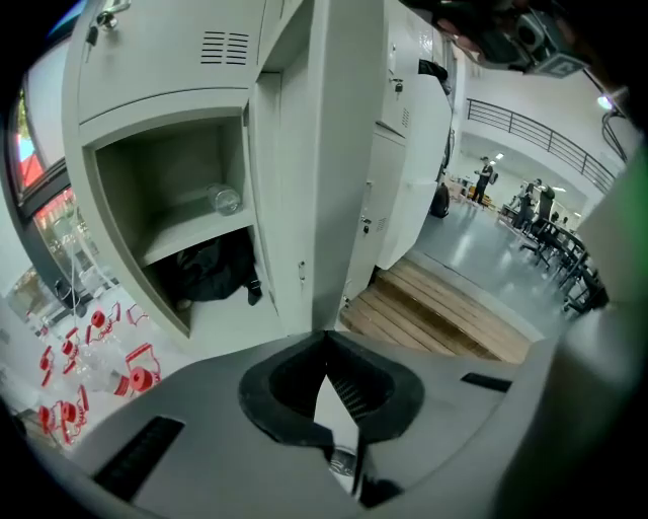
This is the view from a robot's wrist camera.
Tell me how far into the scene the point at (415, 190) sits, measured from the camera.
approx. 63.4 cm
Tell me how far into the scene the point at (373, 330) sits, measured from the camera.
approx. 80.2 cm
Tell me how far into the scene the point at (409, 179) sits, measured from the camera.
approx. 62.7 cm
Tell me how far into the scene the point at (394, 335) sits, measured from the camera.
approx. 78.2 cm
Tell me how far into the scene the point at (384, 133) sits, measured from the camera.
approx. 39.1 cm
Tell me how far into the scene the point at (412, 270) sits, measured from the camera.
approx. 104.0 cm
